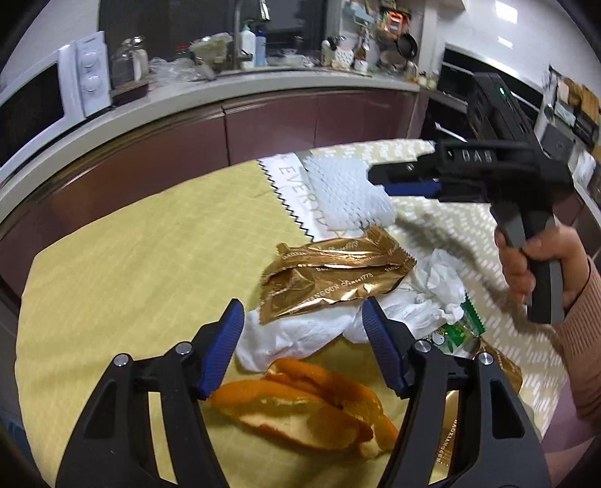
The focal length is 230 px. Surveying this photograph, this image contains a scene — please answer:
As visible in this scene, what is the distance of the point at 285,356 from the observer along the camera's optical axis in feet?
0.396

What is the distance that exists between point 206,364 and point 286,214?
0.166 meters

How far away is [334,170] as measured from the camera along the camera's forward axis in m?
0.262

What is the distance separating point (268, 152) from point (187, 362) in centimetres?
64.2

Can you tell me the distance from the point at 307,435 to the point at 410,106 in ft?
5.462

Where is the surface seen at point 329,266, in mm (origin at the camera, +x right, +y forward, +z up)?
(17, 152, -16)

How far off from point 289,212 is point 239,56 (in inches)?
39.49

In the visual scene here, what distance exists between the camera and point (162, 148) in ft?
1.293

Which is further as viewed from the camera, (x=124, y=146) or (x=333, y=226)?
(x=124, y=146)

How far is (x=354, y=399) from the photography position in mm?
96

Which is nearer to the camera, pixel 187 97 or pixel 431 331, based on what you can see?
pixel 431 331

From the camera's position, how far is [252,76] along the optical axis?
51.4cm

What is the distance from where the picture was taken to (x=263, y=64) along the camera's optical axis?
0.899m

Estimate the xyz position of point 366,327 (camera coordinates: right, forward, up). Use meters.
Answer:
(0.030, 0.107, -0.042)

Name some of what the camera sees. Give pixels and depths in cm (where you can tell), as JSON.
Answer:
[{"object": "yellow cloth-covered table", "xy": [113, 263], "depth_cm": 15.7}, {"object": "gold wrapper", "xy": [331, 278], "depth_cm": 14.5}, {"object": "green packet", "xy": [460, 332], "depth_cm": 13.0}, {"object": "white foam net", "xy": [346, 192]}, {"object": "patterned cloth", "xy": [443, 233], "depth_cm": 21.9}]

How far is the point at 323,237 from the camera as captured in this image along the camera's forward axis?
0.202m

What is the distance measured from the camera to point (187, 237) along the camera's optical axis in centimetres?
18.8

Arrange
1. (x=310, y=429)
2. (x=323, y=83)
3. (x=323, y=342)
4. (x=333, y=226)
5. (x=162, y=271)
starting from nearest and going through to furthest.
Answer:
1. (x=310, y=429)
2. (x=323, y=342)
3. (x=162, y=271)
4. (x=333, y=226)
5. (x=323, y=83)
